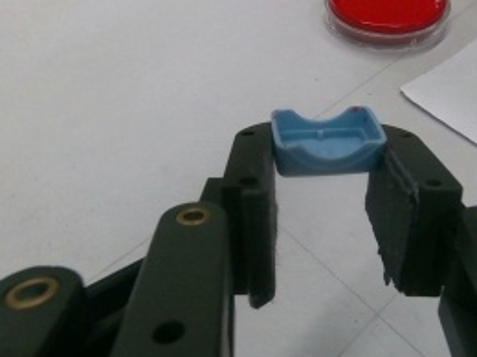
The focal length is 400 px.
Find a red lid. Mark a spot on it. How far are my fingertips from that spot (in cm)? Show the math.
Where the fingertips would meet: at (313, 178), depth: about 10.8 cm
Red lid: at (382, 4), depth: about 25.4 cm
Forward = object depth - fingertip depth = 25.4 - 10.8 = 14.6 cm
Right of the fingertips: about 5.1 cm
Down from the fingertips: about -11.8 cm
Total distance = sqrt(forward^2 + right^2 + down^2) = sqrt(14.6^2 + 5.1^2 + (-11.8)^2) = 19.5 cm
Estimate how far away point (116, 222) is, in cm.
18.1
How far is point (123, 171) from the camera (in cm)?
19.8
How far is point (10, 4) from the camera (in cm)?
29.1
